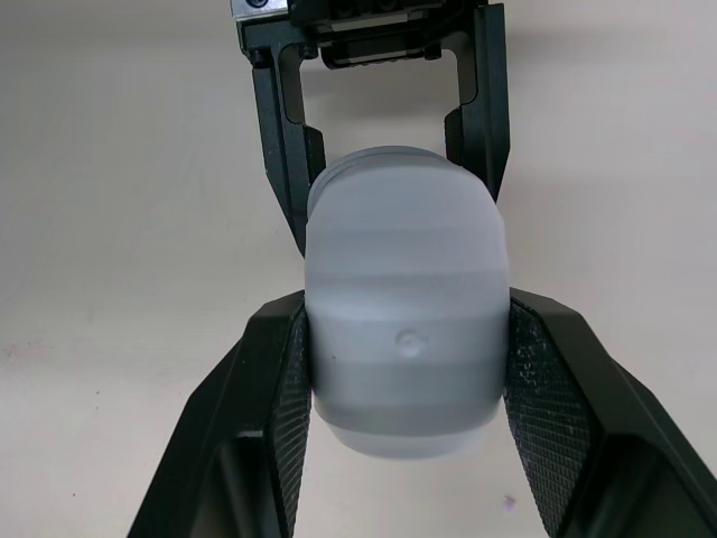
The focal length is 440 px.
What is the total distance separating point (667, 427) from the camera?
6.0cm

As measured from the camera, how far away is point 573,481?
0.063 metres

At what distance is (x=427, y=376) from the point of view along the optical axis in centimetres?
8.0

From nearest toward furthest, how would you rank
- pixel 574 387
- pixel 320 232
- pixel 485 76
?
pixel 574 387 → pixel 320 232 → pixel 485 76

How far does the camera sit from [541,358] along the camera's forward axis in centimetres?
7.1

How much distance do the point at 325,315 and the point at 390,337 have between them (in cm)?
1.3

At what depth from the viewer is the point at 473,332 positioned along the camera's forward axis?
0.263 ft

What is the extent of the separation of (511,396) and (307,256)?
0.049 m

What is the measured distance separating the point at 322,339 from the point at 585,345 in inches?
1.76

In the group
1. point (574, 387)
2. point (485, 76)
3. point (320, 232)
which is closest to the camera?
point (574, 387)

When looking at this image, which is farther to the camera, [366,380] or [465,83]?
[465,83]

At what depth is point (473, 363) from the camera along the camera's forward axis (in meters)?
0.081

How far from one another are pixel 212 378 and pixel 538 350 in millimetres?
53

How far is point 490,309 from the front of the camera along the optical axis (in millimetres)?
81

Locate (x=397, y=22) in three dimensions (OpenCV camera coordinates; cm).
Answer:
(1.1, -7.3, 12.7)

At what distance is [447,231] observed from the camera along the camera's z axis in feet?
0.267

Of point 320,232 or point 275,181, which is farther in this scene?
point 275,181

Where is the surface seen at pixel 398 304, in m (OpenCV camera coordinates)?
(0.007, 0.006, 0.079)

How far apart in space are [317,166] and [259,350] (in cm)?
8.7

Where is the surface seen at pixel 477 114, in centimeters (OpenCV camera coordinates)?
(3.4, -4.6, 12.8)

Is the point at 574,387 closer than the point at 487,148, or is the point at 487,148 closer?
the point at 574,387

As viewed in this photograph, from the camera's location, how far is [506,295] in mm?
84
